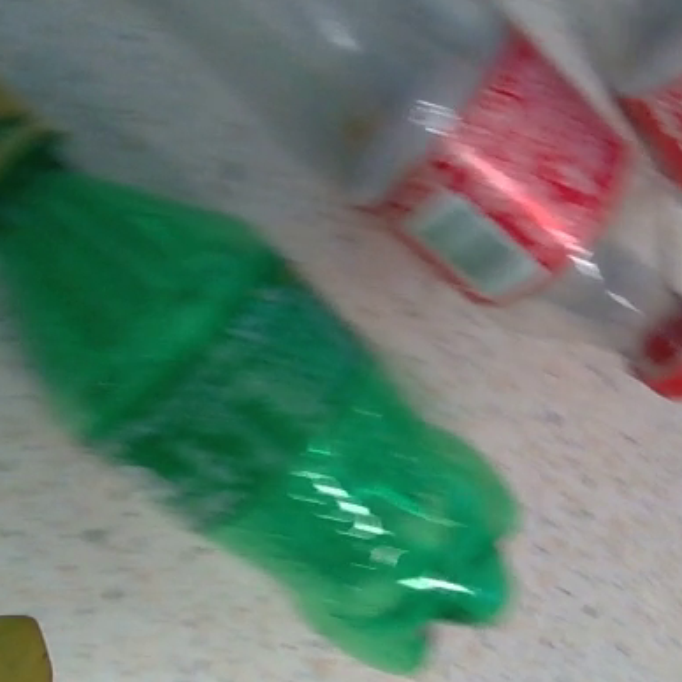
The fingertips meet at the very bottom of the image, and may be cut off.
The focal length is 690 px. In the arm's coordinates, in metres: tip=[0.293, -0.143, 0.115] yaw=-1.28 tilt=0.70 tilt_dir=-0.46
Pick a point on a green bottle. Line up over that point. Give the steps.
Green bottle: pixel (248, 375)
Where the gripper would land: (186, 538)
Offset right in the picture ≈ -0.003 m
Offset up in the picture ≈ 0.041 m
Picture right, in the arm's axes = (cos(yaw), sin(yaw)) = (cos(-1.28), sin(-1.28)) = (0.287, -0.958)
Picture up, in the arm's axes = (-sin(yaw), cos(yaw)) = (0.958, 0.287)
Move = offset right · picture right + offset up · picture up = -0.003 · (0.287, -0.958) + 0.041 · (0.958, 0.287) = (0.038, 0.015) m
Goal = tip + move = (0.293, -0.143) + (0.038, 0.015) = (0.331, -0.128) m
Length of the move = √(0.038² + 0.015²) = 0.041 m
Lined up before the move (within 0.02 m)? 0.041 ≥ 0.02, so no
